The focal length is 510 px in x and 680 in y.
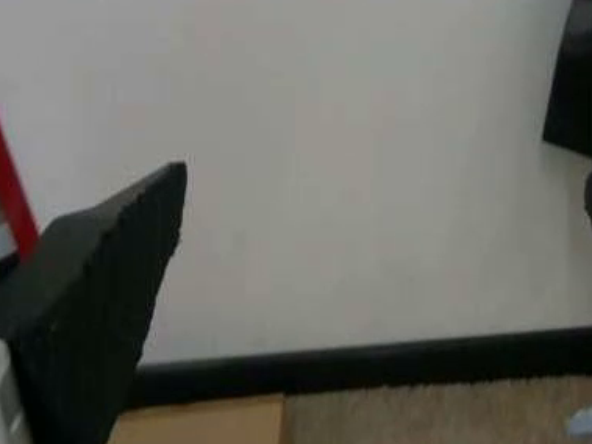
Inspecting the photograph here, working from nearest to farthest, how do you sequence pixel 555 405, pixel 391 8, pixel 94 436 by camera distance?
1. pixel 94 436
2. pixel 391 8
3. pixel 555 405

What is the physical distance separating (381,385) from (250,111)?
0.991 ft

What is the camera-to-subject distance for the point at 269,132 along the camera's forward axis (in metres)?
0.524

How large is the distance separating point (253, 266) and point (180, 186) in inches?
18.26

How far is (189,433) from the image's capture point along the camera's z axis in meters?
0.575

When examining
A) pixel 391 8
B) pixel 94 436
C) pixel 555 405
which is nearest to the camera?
pixel 94 436

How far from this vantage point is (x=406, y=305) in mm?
582

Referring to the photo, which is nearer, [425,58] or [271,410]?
[425,58]

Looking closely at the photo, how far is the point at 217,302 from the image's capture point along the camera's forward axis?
0.619m

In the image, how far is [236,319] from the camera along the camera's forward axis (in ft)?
2.050

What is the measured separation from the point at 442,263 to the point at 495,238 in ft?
0.202

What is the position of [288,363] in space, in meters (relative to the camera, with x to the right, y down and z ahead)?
(-0.006, 0.132, 0.637)

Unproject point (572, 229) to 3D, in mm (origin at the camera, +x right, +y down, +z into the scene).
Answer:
(299, 7, 514)

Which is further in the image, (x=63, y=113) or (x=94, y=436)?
(x=63, y=113)

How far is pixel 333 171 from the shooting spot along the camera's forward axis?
1.738 ft

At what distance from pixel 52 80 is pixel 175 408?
13.18 inches

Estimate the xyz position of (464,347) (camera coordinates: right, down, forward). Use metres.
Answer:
(0.204, 0.114, 0.591)

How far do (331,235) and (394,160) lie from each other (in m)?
0.097

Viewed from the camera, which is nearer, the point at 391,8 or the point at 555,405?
the point at 391,8

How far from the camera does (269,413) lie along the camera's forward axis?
56.9cm

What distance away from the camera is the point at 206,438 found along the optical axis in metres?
0.566

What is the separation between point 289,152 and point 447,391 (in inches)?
11.57

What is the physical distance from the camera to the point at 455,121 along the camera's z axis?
0.488 metres
